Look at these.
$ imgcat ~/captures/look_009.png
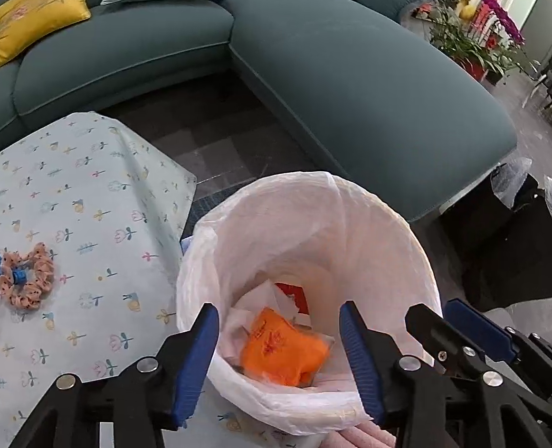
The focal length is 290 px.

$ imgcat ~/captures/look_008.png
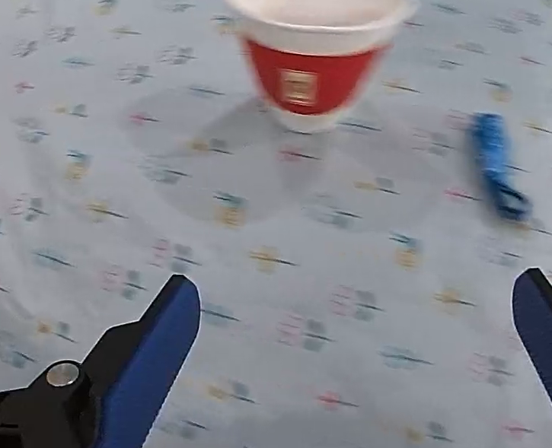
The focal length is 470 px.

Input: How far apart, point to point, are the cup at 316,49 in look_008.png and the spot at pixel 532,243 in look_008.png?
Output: 16.5 cm
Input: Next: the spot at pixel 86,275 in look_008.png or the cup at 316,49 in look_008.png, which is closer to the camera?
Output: the cup at 316,49 in look_008.png
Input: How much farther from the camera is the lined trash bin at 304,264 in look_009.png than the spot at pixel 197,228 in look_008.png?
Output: 19.4 cm
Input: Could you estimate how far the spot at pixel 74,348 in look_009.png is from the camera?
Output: 20.5 cm
